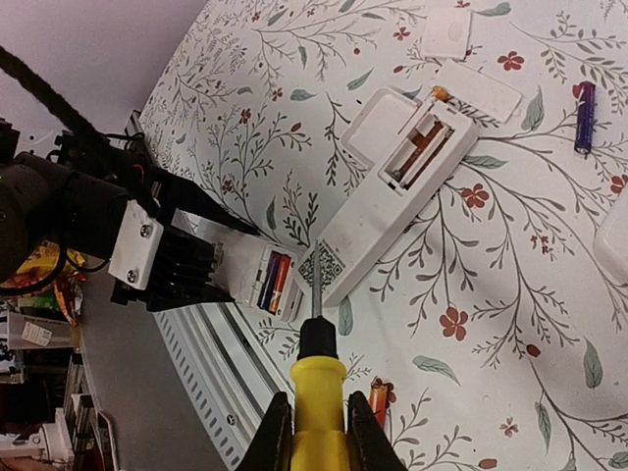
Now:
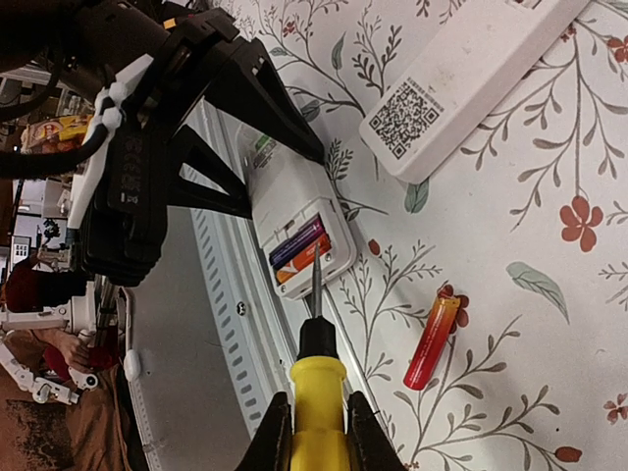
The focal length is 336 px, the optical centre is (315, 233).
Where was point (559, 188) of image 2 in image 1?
[437, 305]
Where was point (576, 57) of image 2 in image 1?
[440, 210]
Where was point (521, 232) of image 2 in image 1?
[417, 336]
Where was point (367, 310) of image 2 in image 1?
hidden
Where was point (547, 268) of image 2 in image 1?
[437, 355]
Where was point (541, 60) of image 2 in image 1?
[416, 217]
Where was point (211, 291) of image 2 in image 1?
[199, 410]
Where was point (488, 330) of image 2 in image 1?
[409, 401]
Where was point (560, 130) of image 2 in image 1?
[433, 265]
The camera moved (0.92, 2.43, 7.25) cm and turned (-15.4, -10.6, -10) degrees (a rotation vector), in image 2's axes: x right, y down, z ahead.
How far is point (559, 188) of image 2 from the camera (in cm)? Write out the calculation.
In image 1: (437, 305)
Lens distortion: too large to triangulate
Depth ≈ 10.0 cm
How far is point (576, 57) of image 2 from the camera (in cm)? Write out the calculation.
In image 1: (440, 210)
Lens distortion: too large to triangulate
Depth ≈ 9.2 cm
